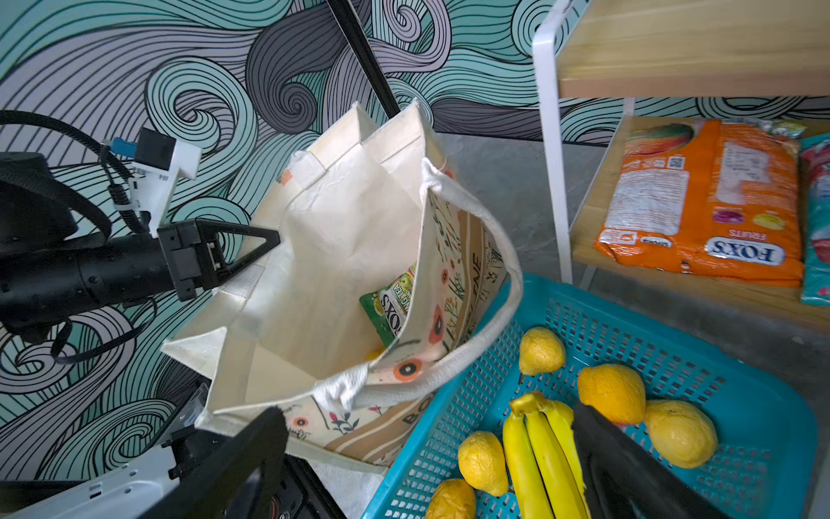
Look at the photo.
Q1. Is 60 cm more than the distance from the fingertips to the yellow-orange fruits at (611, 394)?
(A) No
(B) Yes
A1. (B) Yes

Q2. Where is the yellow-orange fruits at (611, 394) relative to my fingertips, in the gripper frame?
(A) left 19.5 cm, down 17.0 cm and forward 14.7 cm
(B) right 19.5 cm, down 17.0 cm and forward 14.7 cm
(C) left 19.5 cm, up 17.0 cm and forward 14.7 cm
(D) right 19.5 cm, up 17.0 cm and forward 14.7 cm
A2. (B) right 19.5 cm, down 17.0 cm and forward 14.7 cm

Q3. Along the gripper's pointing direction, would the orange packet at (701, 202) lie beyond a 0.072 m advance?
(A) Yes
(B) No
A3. (A) Yes

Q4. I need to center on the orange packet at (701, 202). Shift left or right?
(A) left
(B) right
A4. (B) right

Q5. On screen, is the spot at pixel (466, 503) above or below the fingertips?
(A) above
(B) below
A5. (B) below

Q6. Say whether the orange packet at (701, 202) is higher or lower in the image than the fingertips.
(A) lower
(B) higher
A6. (B) higher

